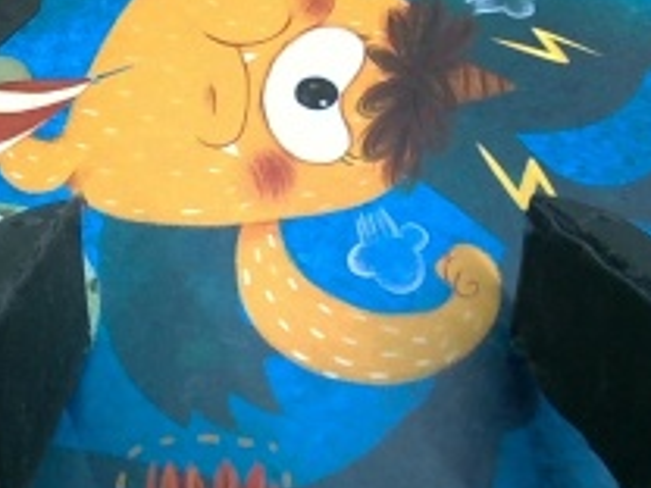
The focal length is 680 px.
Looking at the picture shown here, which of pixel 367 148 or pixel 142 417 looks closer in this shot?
pixel 142 417

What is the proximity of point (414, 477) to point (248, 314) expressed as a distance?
1.32 inches

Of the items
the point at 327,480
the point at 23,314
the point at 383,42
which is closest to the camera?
the point at 23,314

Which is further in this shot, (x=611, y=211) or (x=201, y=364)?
(x=611, y=211)

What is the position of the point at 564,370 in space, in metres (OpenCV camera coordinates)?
(0.028, 0.015, 0.086)

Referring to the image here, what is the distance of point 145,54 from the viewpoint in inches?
5.31

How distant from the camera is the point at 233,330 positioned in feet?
0.348

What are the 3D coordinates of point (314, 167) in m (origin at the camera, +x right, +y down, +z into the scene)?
(-0.002, -0.014, 0.123)

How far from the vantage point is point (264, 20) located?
0.142 m

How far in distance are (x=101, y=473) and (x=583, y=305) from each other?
2.62 inches

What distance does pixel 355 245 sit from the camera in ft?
0.379

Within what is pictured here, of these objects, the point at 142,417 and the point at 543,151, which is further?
the point at 543,151

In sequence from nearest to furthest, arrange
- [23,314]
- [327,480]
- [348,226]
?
[23,314], [327,480], [348,226]

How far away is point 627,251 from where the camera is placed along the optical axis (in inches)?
3.13

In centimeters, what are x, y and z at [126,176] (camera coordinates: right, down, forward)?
(-3.6, -1.2, 11.9)

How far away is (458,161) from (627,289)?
2.21 inches

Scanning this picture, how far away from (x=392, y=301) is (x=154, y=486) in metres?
0.045

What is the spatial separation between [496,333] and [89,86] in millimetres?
88

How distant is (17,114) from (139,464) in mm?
72

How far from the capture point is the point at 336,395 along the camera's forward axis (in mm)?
102

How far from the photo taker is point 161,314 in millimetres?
107

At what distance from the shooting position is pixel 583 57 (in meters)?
0.142

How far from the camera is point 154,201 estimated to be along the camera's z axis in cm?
11.7
